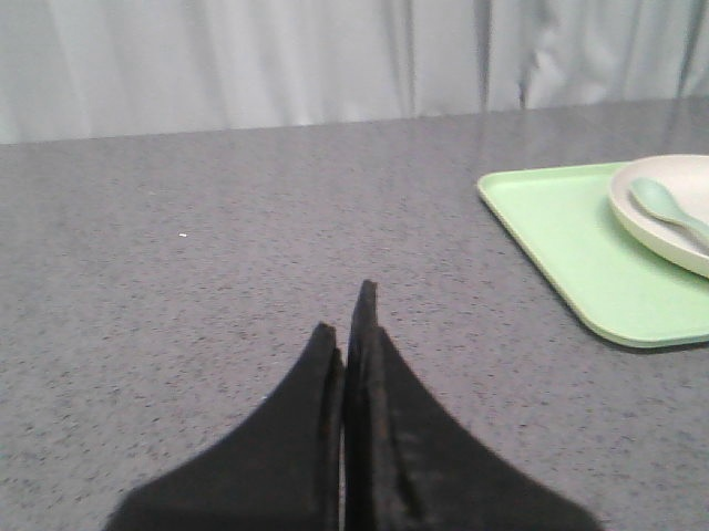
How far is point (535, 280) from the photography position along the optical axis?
1.427 ft

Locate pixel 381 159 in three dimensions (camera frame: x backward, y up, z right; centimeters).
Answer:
(-64.8, 9.7, 3.1)

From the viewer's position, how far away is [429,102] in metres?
0.767

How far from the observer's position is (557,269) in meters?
0.443

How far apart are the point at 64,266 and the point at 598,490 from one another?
0.427 meters

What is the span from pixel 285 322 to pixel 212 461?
0.331 metres

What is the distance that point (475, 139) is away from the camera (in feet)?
2.293

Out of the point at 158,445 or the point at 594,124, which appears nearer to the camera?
the point at 158,445

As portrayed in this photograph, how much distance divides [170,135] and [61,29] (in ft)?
0.552

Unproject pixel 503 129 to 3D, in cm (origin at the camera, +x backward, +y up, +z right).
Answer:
(-72.8, 14.9, 19.8)

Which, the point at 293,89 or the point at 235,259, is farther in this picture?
the point at 293,89

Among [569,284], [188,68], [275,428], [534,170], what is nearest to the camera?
[275,428]

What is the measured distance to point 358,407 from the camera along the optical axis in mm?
98

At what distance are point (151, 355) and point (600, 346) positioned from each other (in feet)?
0.996

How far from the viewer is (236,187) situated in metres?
0.589

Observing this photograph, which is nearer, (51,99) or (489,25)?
(51,99)

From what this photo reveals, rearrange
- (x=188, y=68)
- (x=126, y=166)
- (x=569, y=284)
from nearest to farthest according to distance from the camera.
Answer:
1. (x=569, y=284)
2. (x=126, y=166)
3. (x=188, y=68)

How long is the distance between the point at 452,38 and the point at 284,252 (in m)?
0.420

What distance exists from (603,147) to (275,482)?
697 millimetres

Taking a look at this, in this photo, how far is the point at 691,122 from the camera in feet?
2.419

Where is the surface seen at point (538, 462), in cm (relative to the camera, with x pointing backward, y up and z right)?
(-29.3, -11.9, 9.8)

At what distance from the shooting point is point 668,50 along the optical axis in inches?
31.03

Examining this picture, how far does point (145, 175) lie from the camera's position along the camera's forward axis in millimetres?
622
